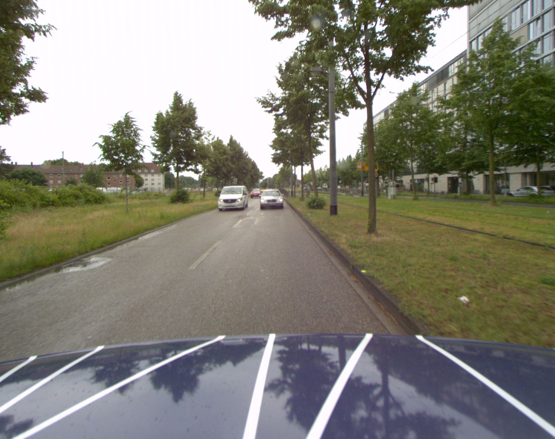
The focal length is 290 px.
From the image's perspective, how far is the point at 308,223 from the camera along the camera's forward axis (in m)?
12.0

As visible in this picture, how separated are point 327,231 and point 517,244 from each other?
4918mm

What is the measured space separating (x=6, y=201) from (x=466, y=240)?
26.4 meters

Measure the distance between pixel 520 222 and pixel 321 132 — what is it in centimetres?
1669

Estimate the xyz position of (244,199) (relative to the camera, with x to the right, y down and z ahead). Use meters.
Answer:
(-2.50, -1.57, 21.50)

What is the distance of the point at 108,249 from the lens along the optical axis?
8425 millimetres

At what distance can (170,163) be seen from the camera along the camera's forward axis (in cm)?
2830

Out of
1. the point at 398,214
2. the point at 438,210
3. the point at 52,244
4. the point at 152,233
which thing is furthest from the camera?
the point at 438,210

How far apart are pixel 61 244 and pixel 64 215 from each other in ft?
29.2

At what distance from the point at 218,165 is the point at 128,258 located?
39.0 m

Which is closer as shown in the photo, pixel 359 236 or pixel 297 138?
pixel 359 236

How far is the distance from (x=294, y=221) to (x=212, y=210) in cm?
991

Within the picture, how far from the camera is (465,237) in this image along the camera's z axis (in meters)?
8.61

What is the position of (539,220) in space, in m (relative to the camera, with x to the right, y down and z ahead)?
(10.75, -0.01, 12.02)

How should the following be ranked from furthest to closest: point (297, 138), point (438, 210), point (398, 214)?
1. point (297, 138)
2. point (438, 210)
3. point (398, 214)

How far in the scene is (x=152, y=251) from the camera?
8.21m

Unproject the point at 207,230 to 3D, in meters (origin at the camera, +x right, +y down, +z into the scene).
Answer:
(-2.89, 0.43, 11.83)

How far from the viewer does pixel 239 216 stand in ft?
56.3

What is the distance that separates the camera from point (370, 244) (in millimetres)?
7541

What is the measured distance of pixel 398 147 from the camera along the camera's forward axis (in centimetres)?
3058

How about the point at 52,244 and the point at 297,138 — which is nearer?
the point at 52,244

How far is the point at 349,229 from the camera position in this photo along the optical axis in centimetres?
1011

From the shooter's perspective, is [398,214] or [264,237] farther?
[398,214]
